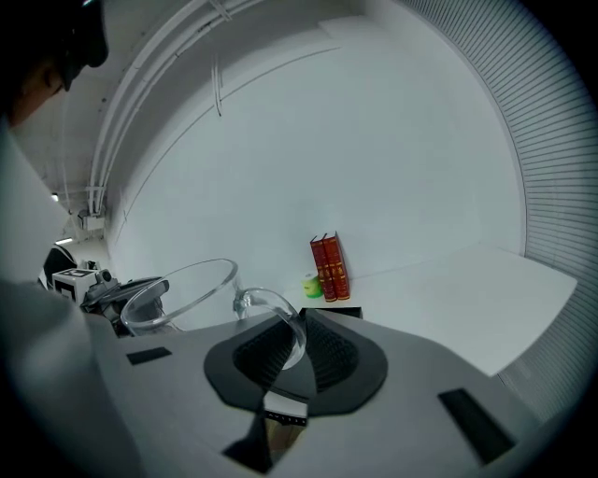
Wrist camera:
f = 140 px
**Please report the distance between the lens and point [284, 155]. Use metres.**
0.660 metres, roughly.

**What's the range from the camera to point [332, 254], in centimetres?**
53.3 centimetres.

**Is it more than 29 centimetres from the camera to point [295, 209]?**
yes

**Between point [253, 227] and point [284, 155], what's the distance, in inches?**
About 16.7 inches.

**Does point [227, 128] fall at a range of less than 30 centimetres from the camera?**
no

